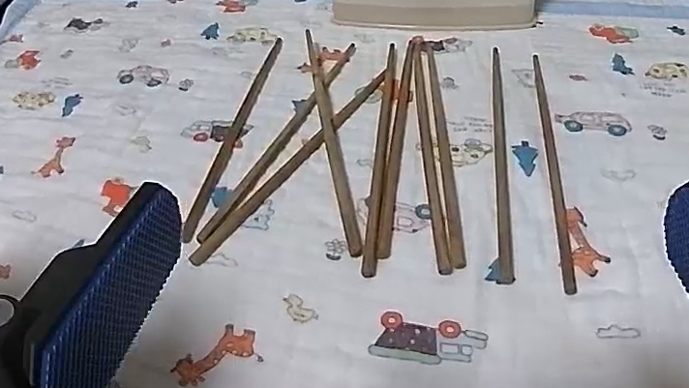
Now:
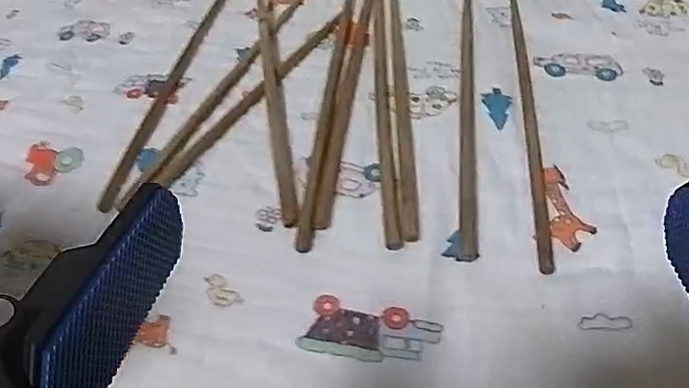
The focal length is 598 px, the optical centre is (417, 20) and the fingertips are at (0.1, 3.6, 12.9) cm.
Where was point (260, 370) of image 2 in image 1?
[337, 372]
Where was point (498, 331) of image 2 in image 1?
[533, 339]
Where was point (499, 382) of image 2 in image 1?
[535, 379]
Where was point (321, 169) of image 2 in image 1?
[379, 208]
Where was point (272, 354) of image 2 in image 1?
[346, 359]
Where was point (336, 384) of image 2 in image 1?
[402, 382]
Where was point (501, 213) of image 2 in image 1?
[532, 245]
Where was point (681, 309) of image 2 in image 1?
[683, 321]
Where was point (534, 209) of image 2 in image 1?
[559, 242]
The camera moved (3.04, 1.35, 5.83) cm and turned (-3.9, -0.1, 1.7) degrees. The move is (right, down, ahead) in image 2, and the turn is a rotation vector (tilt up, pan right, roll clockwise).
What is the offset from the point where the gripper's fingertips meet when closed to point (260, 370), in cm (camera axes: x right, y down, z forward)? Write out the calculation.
In image 1: (337, 372)
Lens distortion: too large to triangulate
Depth by eye ~ 20.6 cm
Right of the camera ~ -6.3 cm
Down from the camera ~ 14.2 cm
Offset = (right, down, depth) - fingertips = (-6.3, 14.2, 20.6) - (0.1, 3.6, 12.9) = (-6.4, 10.6, 7.7) cm
If I closed now, would that point be between the fingertips? no
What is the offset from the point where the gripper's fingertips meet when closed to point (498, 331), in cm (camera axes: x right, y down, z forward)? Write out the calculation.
In image 1: (533, 339)
Lens distortion: too large to triangulate
Depth by eye ~ 21.9 cm
Right of the camera ~ 3.3 cm
Down from the camera ~ 12.7 cm
Offset = (right, down, depth) - fingertips = (3.3, 12.7, 21.9) - (0.1, 3.6, 12.9) = (3.2, 9.1, 9.0) cm
If I closed now, would that point be between the fingertips? no
